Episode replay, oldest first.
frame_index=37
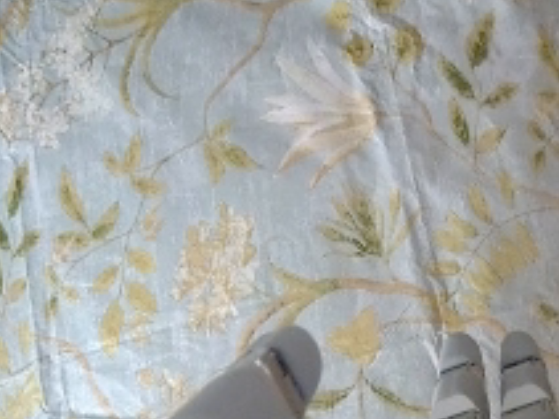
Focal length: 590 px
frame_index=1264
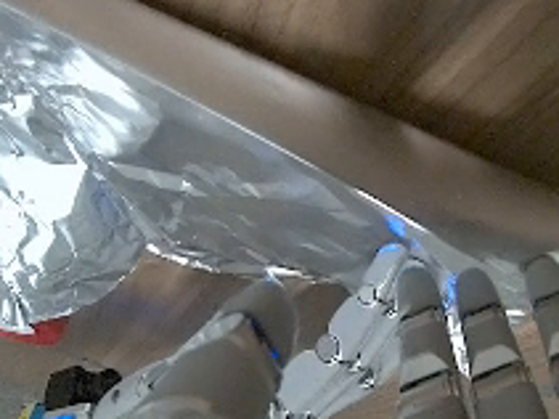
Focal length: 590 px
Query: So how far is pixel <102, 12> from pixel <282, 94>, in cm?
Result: 5.4 cm
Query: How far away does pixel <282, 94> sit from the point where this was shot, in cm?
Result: 19.2 cm
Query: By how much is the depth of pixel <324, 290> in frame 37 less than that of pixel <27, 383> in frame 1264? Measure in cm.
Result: 34.6 cm
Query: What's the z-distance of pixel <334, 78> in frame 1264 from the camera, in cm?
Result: 22.7 cm
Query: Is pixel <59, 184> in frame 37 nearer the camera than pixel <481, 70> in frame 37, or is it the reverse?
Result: pixel <481, 70> in frame 37
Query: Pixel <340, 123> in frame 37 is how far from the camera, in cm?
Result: 51.5 cm
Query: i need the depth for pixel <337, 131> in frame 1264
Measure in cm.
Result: 18.7 cm
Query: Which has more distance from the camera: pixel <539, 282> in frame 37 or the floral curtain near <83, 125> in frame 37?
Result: the floral curtain near <83, 125> in frame 37
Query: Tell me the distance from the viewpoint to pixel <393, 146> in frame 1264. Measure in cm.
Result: 18.6 cm
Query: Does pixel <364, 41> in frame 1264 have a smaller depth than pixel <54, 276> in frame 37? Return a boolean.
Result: true
